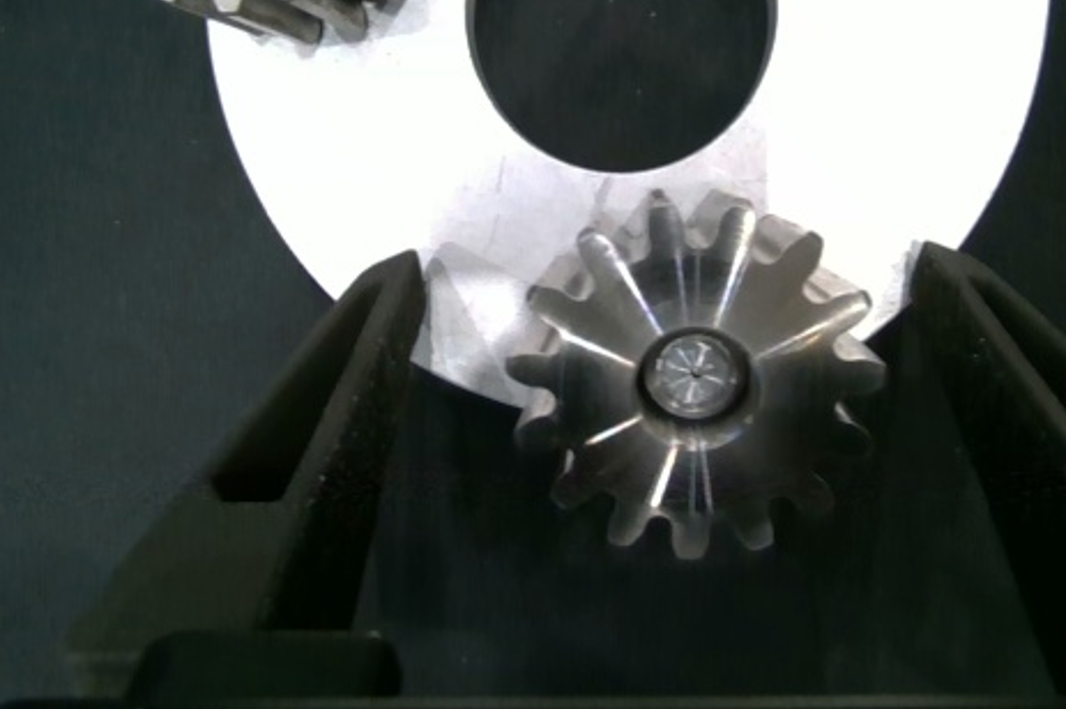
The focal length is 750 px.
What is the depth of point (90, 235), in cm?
13.7
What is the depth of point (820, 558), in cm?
14.3
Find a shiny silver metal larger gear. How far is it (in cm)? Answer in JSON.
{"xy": [696, 364], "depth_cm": 10.2}
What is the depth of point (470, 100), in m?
0.124
